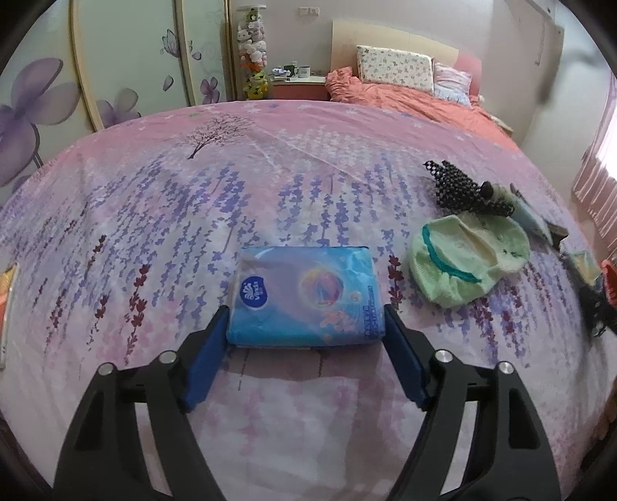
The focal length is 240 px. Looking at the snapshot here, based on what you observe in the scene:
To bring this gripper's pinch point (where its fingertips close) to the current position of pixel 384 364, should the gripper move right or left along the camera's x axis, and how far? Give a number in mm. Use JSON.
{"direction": "right", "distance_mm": 40}

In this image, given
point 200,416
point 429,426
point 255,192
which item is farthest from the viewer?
point 255,192

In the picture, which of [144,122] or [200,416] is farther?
[144,122]

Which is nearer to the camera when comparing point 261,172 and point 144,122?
point 261,172

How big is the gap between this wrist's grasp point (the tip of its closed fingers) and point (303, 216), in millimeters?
71

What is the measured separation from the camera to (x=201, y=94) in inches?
47.98

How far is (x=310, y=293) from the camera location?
10.9 centimetres

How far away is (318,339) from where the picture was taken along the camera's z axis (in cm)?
9.8

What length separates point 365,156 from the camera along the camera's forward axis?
0.229 m

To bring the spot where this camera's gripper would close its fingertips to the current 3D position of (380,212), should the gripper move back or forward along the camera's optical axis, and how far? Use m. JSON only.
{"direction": "forward", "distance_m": 0.045}

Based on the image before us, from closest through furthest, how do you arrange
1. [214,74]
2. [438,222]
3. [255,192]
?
[438,222] → [255,192] → [214,74]

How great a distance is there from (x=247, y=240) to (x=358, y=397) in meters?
0.115

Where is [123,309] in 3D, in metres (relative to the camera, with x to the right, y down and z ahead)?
(-0.118, 0.038, 0.115)

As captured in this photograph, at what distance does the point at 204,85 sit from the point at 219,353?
176.3 centimetres

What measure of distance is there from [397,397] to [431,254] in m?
0.090

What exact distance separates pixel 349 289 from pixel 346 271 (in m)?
0.010

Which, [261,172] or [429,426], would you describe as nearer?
[429,426]

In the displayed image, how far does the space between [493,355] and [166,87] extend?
148.7 cm

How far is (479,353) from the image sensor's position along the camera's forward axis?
0.359 feet

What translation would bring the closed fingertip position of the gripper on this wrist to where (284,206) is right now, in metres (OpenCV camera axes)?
(-0.017, -0.068, 0.044)

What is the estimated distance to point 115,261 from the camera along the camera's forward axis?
0.137 m

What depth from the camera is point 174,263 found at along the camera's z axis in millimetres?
139

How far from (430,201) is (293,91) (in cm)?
181.6

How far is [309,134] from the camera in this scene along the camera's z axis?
0.839 feet

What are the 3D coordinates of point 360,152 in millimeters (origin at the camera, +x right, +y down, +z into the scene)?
(57, -106, 233)

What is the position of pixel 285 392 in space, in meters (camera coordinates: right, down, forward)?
(-0.011, 0.069, 0.101)

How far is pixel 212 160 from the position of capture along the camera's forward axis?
21.9 cm
